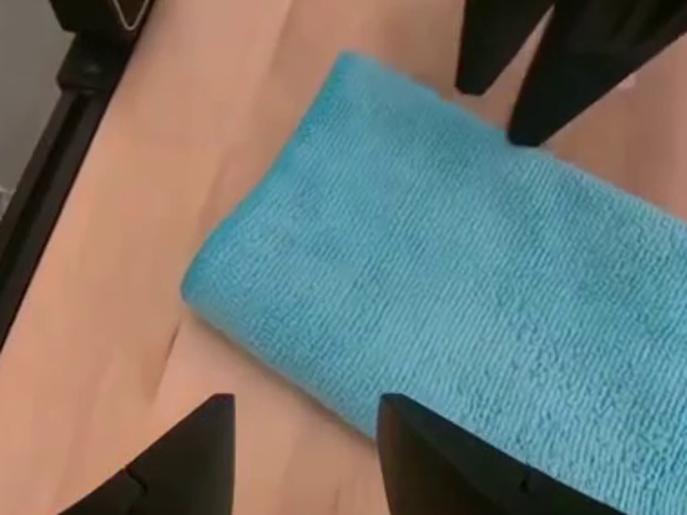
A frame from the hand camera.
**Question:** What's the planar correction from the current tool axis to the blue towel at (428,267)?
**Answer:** 4.7cm to the right; 0.1cm up

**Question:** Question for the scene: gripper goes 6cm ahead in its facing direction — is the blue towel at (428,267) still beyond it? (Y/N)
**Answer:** Y

